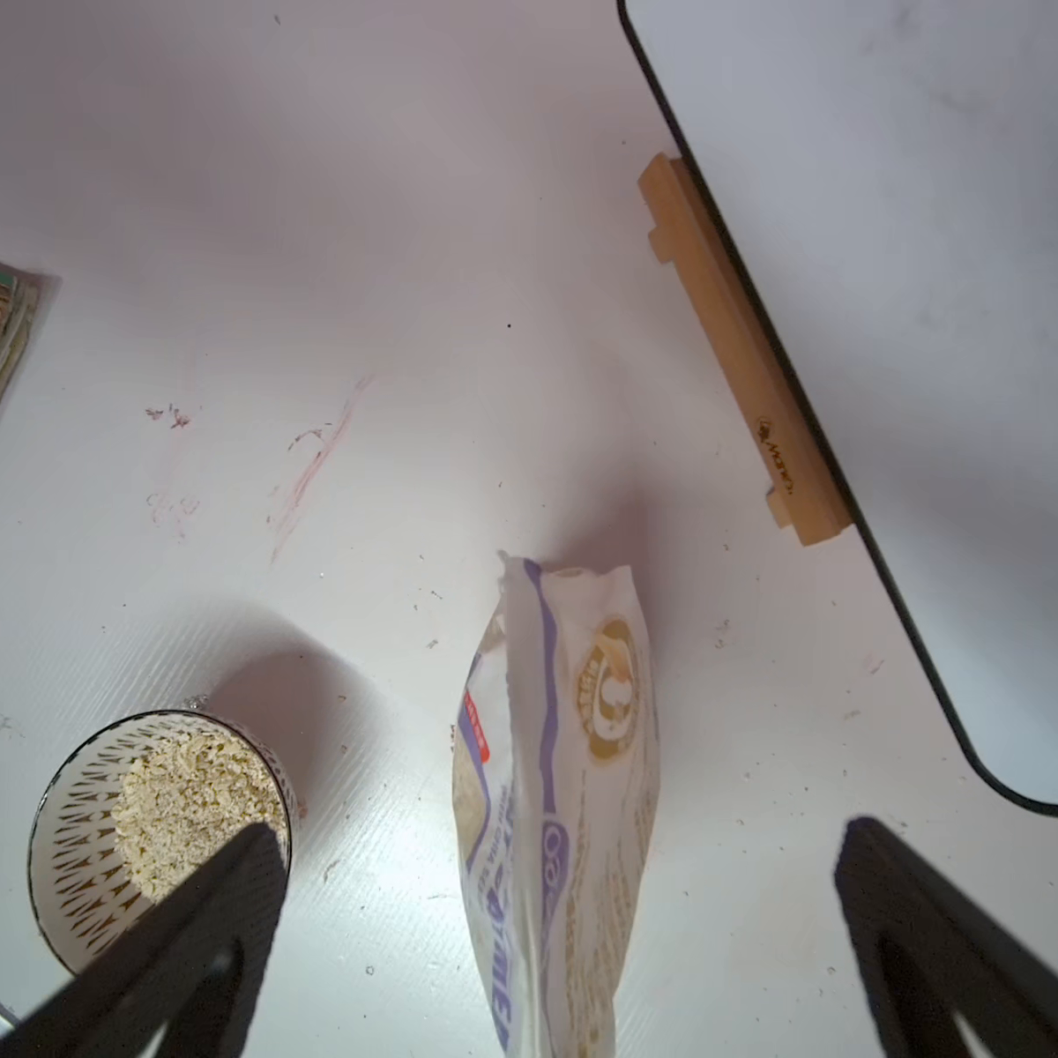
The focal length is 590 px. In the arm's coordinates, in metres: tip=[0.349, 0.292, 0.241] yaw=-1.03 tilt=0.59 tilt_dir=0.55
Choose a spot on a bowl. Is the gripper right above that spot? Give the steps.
Bowl: at (89, 901)
Spot straight below the gripper: (556, 774)
Offset right in the image ≈ -0.211 m
Offset up in the image ≈ -0.089 m
Image right, in the arm's axes = (cos(yaw), sin(yaw)) = (cos(-1.03), sin(-1.03)) = (0.515, -0.857)
Image up, in the arm's axes = (-sin(yaw), cos(yaw)) = (0.857, 0.515)
Move = offset right × image right + offset up × image up = -0.211 × (0.515, -0.857) + (-0.089) × (0.857, 0.515) = (-0.185, 0.135) m
Goal = tip + move = (0.349, 0.292) + (-0.185, 0.135) = (0.164, 0.427) m
Length of the move = √((-0.185)² + 0.135²) = 0.229 m
Lined up (within 0.02 m)? 0.229 ≥ 0.02, so no
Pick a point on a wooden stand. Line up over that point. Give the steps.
Wooden stand: at (806, 501)
Spot straight below the gripper: (556, 774)
Offset right in the image ≈ 0.115 m
Offset up in the image ≈ 0.083 m
Image right, in the arm's axes = (cos(yaw), sin(yaw)) = (cos(-1.03), sin(-1.03)) = (0.515, -0.857)
Image up, in the arm's axes = (-sin(yaw), cos(yaw)) = (0.857, 0.515)
Move = offset right × image right + offset up × image up = 0.115 × (0.515, -0.857) + 0.083 × (0.857, 0.515) = (0.130, -0.056) m
Goal = tip + move = (0.349, 0.292) + (0.130, -0.056) = (0.479, 0.236) m
Length of the move = √(0.130² + (-0.056)²) = 0.142 m
Lined up already (within 0.02 m)? 0.142 ≥ 0.02, so no
